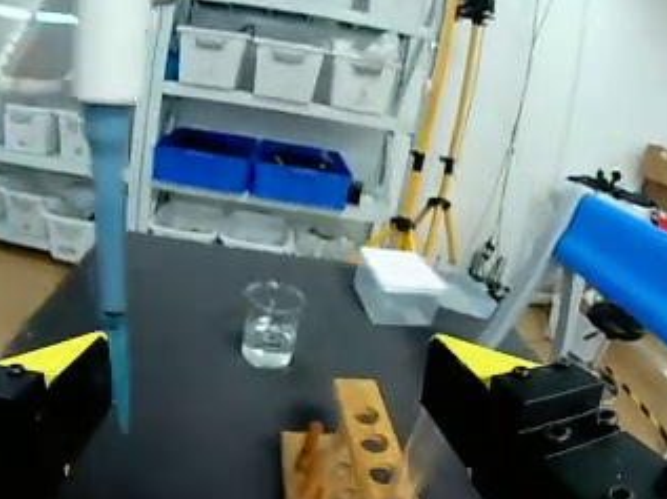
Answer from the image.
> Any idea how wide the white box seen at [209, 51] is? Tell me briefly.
Somewhere near 0.25 meters.
